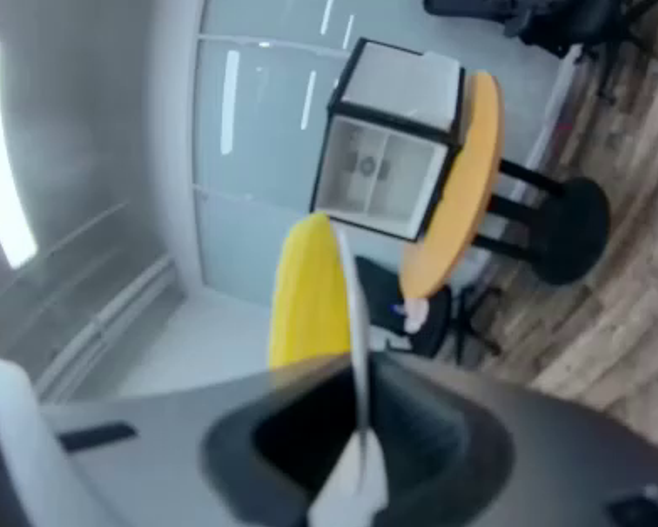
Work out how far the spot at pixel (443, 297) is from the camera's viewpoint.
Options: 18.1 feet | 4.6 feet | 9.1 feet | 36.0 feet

4.6 feet

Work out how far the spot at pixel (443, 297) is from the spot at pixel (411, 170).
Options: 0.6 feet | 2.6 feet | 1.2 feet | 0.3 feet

2.6 feet

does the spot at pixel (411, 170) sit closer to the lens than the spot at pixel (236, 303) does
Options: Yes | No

Yes

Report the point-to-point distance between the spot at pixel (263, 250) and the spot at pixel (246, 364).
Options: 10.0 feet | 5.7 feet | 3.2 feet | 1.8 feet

3.2 feet

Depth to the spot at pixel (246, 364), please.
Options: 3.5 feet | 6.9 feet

6.9 feet

